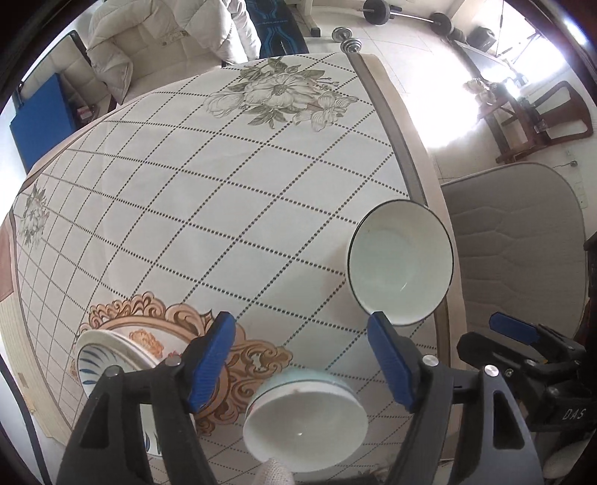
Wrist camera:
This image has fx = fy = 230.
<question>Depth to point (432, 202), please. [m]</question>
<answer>0.257 metres</answer>
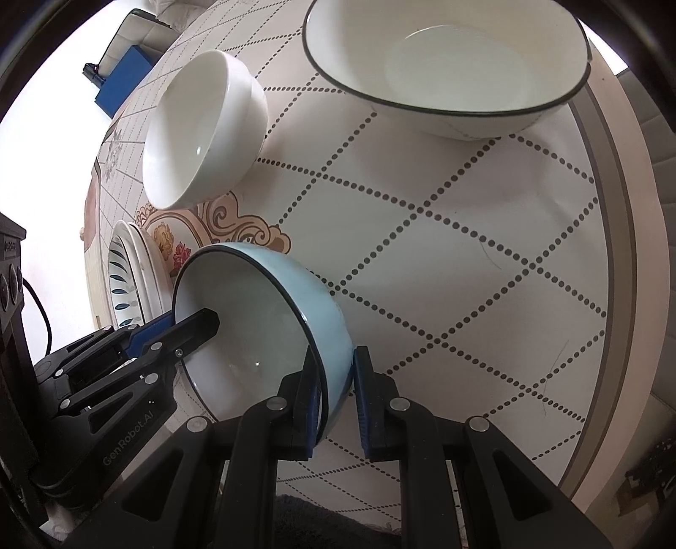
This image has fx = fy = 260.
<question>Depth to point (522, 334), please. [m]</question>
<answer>0.107 metres</answer>
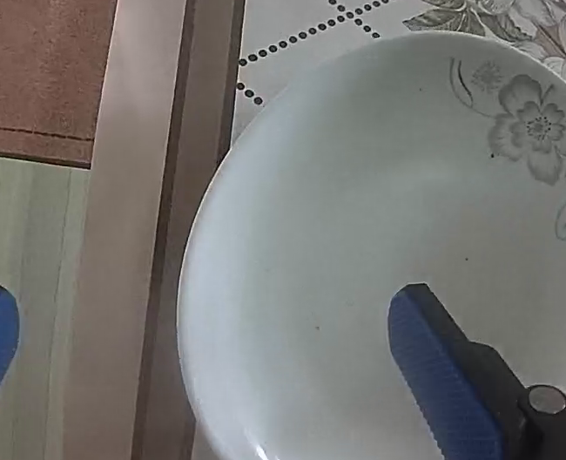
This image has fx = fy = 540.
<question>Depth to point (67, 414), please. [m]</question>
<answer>0.206 metres</answer>
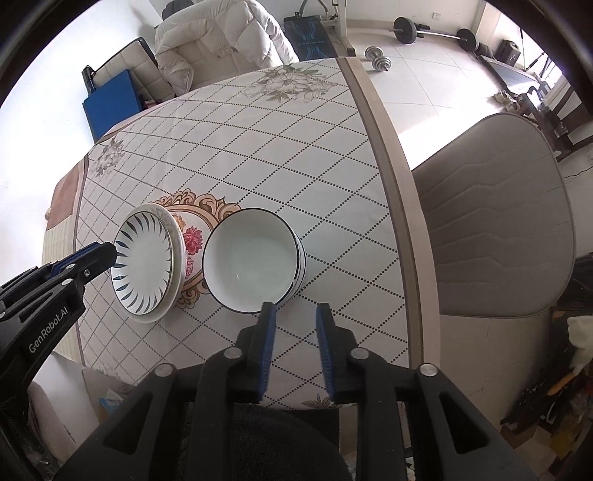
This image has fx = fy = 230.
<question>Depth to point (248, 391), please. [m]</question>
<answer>0.067 metres</answer>
